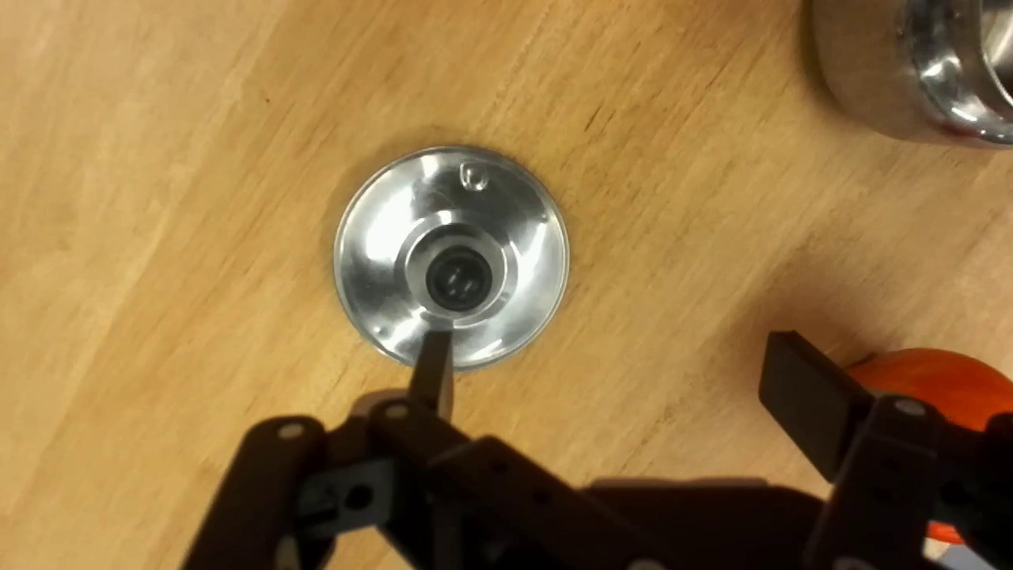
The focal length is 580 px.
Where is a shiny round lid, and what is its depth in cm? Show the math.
Pixel: (452, 248)
Opposite edges: (334, 258), (567, 258)
Span in the image = 567 - 334 = 233 px
Real span ≈ 9.4 cm
Depth = focal length × real span / span in the image = 580 × 9.4 / 233 = 23.4 cm
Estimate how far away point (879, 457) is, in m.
0.093
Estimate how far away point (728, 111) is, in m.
0.242
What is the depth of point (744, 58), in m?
0.236
